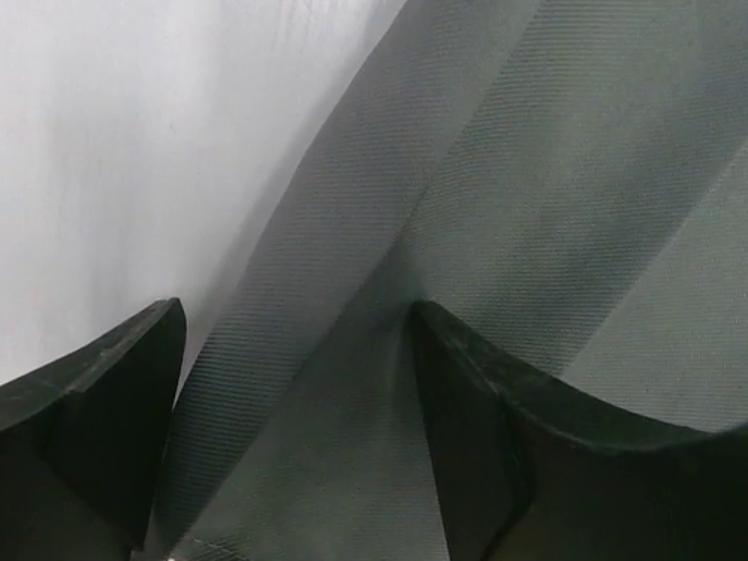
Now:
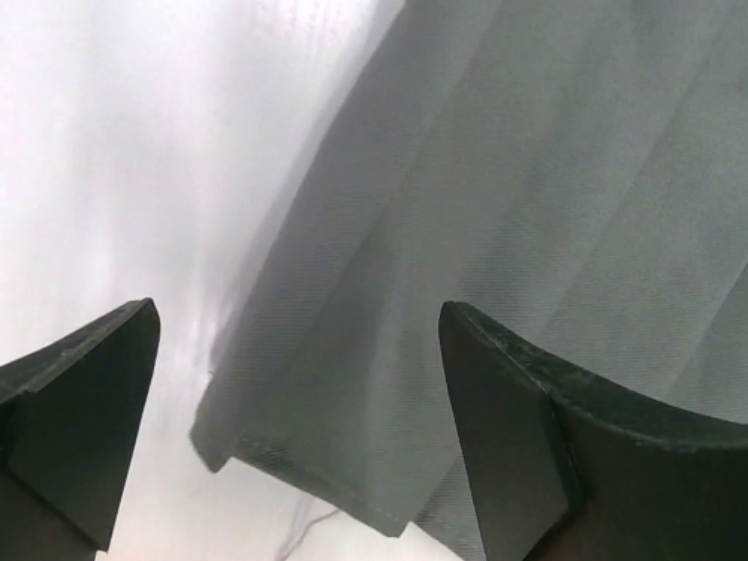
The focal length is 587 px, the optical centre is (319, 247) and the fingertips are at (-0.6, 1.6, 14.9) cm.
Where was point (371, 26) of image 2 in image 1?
[376, 7]
